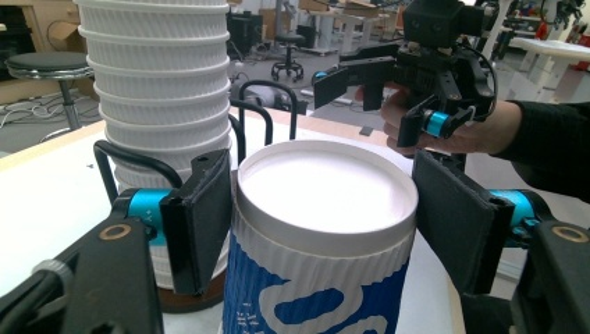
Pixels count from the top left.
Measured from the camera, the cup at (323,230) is 7.0 centimeters away.
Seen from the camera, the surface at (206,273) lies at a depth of 8.0 centimeters.
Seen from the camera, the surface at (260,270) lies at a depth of 7.9 centimeters.
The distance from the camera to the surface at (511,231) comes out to 7.1 centimeters.
